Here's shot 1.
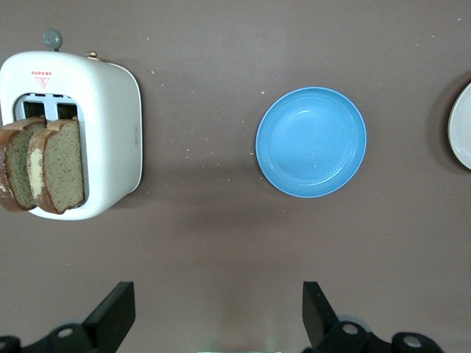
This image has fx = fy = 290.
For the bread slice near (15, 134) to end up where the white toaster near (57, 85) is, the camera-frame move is 0.026m right, 0.065m up and 0.032m forward.
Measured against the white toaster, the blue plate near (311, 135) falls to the right in the image.
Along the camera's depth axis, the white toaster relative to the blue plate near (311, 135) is closer.
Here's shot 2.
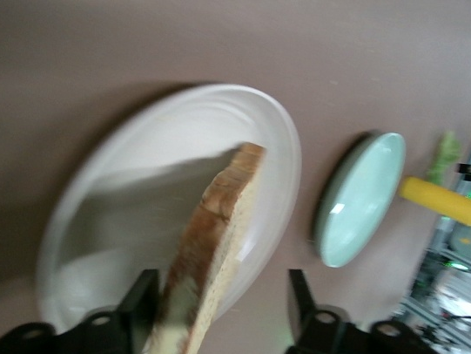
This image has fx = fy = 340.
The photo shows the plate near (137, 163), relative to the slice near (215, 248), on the left.
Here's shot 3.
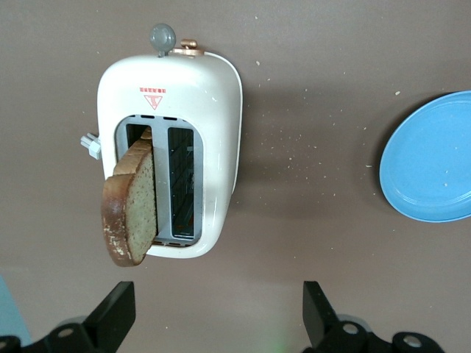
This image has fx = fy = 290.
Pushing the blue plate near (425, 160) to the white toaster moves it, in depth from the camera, closer
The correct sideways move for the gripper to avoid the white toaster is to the right.
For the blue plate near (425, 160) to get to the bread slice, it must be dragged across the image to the left.
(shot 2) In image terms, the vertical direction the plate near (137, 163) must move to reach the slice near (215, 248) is down.
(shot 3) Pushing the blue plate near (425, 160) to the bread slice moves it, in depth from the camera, closer
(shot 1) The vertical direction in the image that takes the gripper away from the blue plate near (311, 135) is down.
